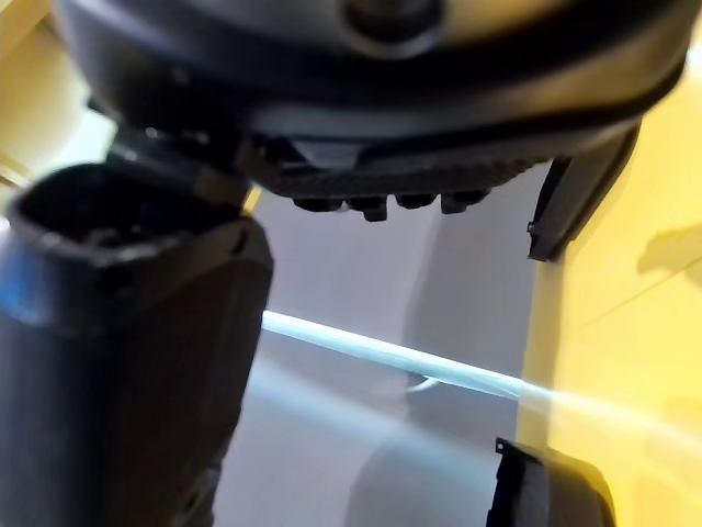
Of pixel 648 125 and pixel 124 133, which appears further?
pixel 648 125

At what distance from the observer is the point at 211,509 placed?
8.1 cm

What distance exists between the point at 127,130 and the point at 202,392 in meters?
0.048

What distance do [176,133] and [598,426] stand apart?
32.2cm

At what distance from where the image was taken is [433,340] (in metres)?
0.911

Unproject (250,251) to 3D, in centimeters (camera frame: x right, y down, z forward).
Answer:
(-2.2, -0.4, 6.7)

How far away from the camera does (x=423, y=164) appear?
6.1 centimetres

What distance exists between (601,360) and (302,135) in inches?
12.45

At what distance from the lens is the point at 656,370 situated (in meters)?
0.201

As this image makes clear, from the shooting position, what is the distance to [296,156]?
0.212 ft

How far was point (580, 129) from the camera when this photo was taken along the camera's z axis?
0.166 ft

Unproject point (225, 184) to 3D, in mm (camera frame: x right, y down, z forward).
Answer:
(-25, -16, 61)

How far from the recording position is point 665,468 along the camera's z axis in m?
0.173

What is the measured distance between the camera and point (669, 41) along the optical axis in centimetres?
4.3

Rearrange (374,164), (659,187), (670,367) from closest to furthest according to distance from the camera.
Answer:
(374,164), (670,367), (659,187)

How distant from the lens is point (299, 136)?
5.6 cm

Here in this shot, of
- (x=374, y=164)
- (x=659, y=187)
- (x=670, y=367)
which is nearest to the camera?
(x=374, y=164)

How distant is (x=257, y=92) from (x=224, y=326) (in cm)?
4.2

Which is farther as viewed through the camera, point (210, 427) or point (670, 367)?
point (670, 367)

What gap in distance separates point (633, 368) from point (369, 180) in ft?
0.838

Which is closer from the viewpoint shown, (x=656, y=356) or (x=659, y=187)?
(x=656, y=356)

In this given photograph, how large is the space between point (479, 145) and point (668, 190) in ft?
0.893

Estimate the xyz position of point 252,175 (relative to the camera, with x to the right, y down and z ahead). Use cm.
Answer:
(-2.1, -1.9, 6.7)
